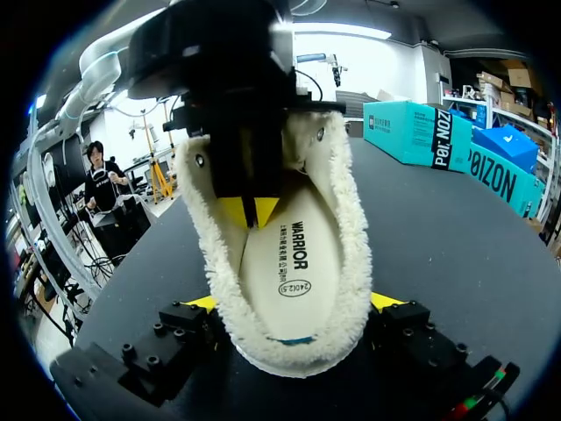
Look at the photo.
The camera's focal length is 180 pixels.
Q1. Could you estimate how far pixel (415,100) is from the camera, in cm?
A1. about 223.2 centimeters

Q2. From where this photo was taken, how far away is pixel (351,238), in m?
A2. about 0.076 meters

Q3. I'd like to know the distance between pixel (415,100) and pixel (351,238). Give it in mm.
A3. about 3833 millimeters

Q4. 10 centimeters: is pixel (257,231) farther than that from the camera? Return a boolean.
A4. true

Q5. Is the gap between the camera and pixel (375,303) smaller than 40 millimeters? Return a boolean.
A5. false

